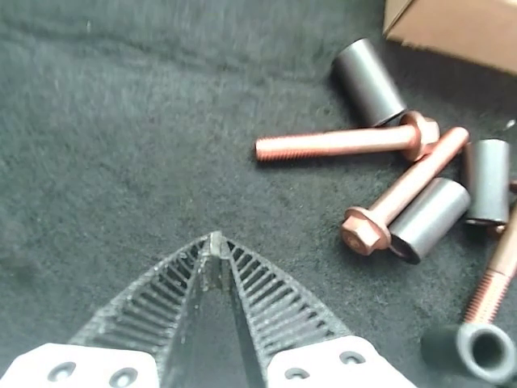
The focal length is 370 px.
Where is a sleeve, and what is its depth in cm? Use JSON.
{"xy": [367, 80], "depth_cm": 15.3}
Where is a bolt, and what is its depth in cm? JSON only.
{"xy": [340, 143], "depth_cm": 15.1}
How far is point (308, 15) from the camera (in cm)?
17.0
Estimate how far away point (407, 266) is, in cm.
15.5
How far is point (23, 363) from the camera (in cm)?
7.1
